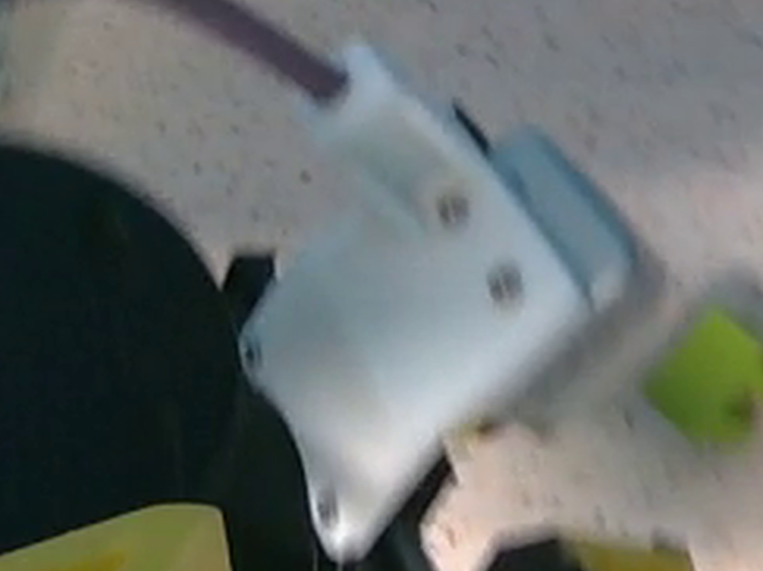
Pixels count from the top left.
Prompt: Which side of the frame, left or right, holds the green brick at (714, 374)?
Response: right

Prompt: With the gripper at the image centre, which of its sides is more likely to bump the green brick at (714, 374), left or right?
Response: right

